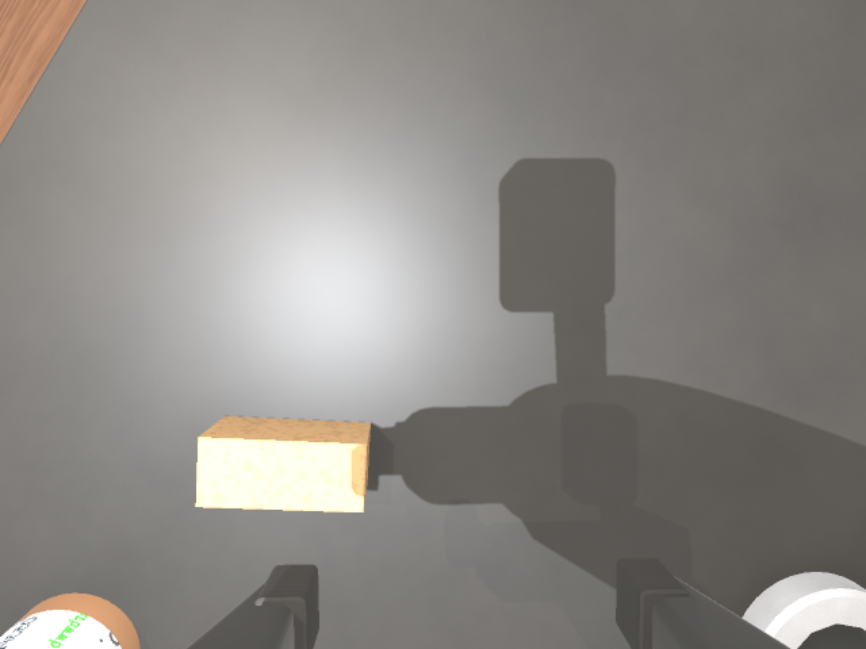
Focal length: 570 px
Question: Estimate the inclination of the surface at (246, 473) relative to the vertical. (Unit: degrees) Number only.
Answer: 90

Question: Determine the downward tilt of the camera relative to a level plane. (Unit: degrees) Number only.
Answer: 84

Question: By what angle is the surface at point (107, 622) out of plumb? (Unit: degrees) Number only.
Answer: 1

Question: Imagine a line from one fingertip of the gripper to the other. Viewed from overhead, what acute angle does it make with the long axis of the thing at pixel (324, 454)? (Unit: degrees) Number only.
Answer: 4

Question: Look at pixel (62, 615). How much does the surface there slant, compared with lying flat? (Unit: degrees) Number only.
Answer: 89

